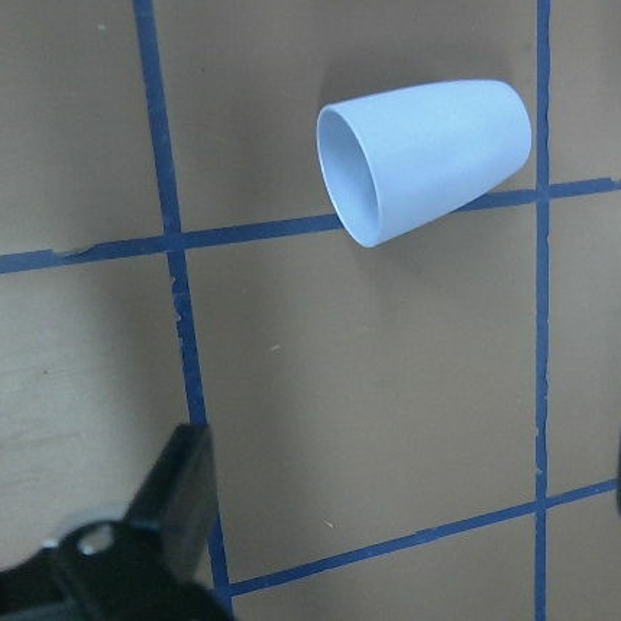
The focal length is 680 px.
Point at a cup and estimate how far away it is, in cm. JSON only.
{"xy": [407, 154], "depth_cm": 34.1}
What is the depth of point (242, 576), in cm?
45.0
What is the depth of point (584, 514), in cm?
53.3
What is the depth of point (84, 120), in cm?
35.8
